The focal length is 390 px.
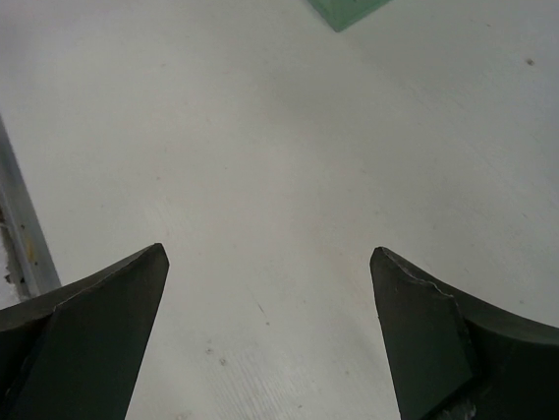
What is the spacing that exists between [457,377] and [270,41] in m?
0.410

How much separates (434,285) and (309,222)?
23.8 cm

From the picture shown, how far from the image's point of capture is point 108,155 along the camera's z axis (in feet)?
1.371

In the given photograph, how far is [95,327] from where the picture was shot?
0.096 m

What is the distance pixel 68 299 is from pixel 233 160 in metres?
0.297

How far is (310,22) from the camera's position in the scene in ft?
1.371

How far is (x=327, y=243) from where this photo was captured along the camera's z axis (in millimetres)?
329

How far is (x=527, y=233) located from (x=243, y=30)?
1.153 feet

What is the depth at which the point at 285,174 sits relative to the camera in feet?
1.185

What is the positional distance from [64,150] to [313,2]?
322 millimetres

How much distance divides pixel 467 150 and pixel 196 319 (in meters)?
0.276

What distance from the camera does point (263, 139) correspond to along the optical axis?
38.0 cm

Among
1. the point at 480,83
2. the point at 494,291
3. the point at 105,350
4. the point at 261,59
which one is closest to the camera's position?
the point at 105,350

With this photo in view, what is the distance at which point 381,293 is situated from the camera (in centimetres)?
13.7

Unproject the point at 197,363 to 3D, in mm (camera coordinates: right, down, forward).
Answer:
(-68, 128, 319)

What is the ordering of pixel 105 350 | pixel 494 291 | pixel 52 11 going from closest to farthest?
pixel 105 350 → pixel 494 291 → pixel 52 11

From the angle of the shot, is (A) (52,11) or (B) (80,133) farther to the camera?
(A) (52,11)

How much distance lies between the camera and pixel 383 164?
34.2cm

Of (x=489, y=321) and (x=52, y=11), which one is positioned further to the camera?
(x=52, y=11)

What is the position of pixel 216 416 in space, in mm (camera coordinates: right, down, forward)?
(-50, 163, 302)

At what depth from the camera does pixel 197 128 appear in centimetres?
40.3

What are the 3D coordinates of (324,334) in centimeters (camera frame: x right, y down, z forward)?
(3.6, 9.9, 30.5)

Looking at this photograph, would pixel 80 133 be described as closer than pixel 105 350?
No
